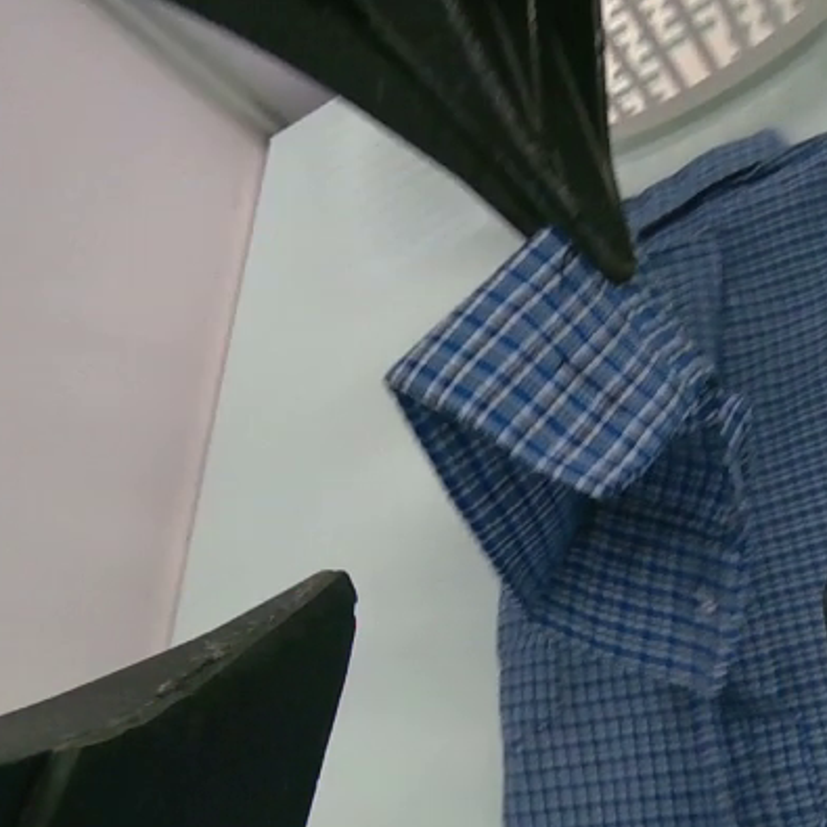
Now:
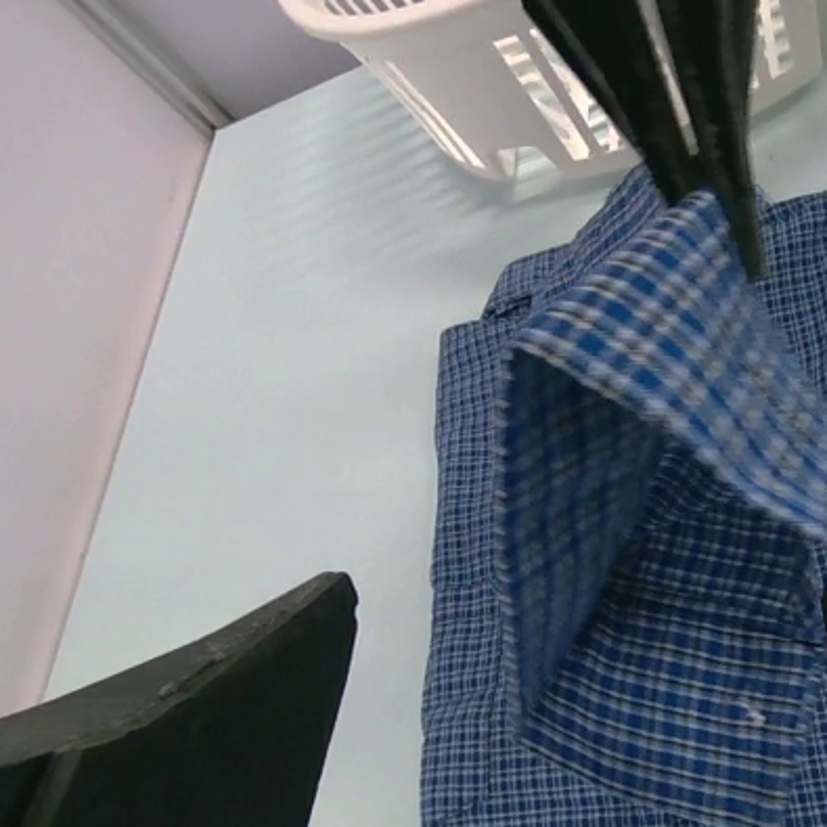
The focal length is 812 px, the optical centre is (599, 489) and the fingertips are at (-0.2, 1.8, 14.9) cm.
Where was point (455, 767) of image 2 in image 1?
[529, 692]
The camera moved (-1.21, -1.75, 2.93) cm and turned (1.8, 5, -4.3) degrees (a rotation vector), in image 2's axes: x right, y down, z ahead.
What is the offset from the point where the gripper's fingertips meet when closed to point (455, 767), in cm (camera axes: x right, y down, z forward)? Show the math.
Same point in image 1: (529, 692)
Lens distortion: small
Corrected for the turn = (529, 692) rotated by (-1.8, -5, 4.3) degrees = (440, 713)
Shift in y = 713 − 767 = -54 px
Pixels from centre = 713 − 489 = 224 px
Depth = (focal length × move down − pixels from centre × move ahead) ÷ shift = (812 × (-1.75) − 224 × 2.93) ÷ (-54) = (-1421 − 656.32) ÷ (-54) = -2077.32 ÷ (-54) = 38.5 cm
Right of the camera = (x − centre x) × depth ÷ focal length = (455 − 599) × 38.5 ÷ 812 = -6.8 cm
Down from the camera = (y − centre y) × depth ÷ focal length = (767 − 489) × 38.5 ÷ 812 = 13.2 cm
Offset = (right, down, depth) − fingertips = (-6.8, 13.2, 38.5) − (-0.2, 1.8, 14.9) = (-6.6, 11.4, 23.6) cm
Between the fingers? no
